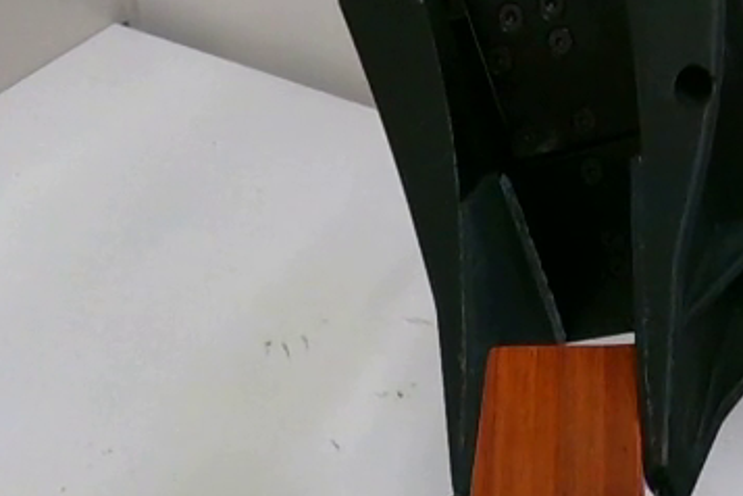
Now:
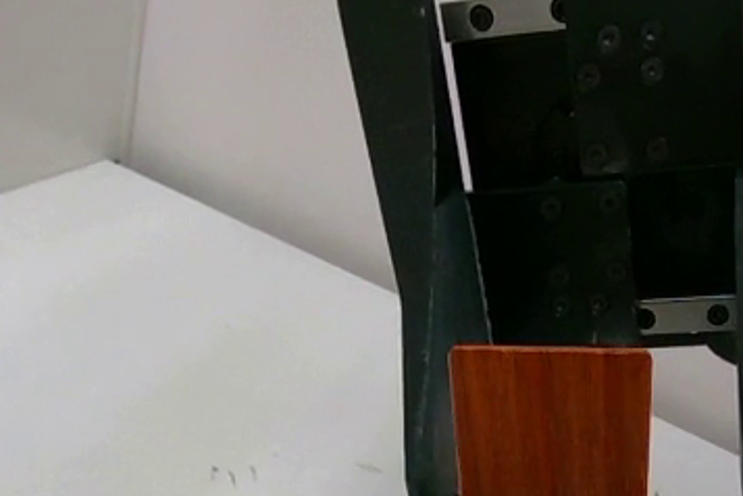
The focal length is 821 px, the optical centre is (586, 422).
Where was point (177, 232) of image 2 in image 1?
[199, 95]
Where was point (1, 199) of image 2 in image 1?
[22, 89]
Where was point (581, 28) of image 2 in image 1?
moved
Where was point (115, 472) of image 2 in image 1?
[177, 359]
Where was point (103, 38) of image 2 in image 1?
out of view
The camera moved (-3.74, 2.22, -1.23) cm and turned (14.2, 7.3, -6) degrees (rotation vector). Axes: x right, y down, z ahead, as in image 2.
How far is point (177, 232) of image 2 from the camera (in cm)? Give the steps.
Match in image 1: (199, 95)
Lens distortion: small
Without the rotation = (199, 95) rotated by (-14.2, -7.3, 6) degrees = (123, 257)
Parallax in x = 123 - 177 = -54 px
Pixels from centre = 123 - 586 = -463 px
Depth = (focal length * move right - pixels from centre * move ahead) / parallax = (821 * (-3.74) - (-463) * (-1.23)) / (-54) = (-3070.54 - 569.49) / (-54) = -3640.03 / (-54) = 67.4 cm
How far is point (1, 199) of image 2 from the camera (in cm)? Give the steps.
Match in image 1: (22, 89)
Lens distortion: too large to triangulate
Depth ~ 61.3 cm
